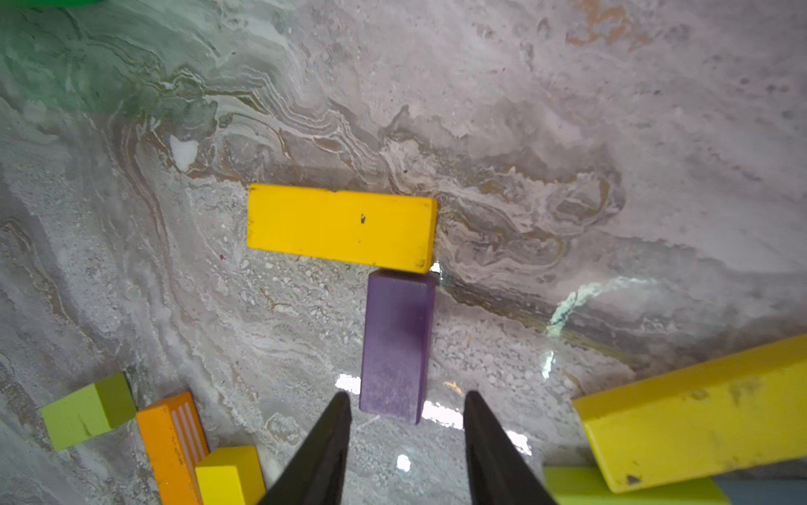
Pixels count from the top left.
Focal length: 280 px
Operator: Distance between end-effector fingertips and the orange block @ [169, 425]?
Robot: 15.7 centimeters.
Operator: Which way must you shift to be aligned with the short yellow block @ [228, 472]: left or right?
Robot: Left.
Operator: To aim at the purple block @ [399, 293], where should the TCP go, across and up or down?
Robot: Left 0.3 centimeters; up 1.7 centimeters.
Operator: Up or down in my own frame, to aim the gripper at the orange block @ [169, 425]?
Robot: Down.
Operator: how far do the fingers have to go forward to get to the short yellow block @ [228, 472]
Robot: 2.4 centimeters.
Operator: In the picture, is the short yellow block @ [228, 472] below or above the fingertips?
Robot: Below.
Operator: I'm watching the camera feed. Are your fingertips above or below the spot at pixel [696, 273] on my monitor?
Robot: Below.
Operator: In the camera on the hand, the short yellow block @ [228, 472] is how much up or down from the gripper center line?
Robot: Down 8.3 centimeters.
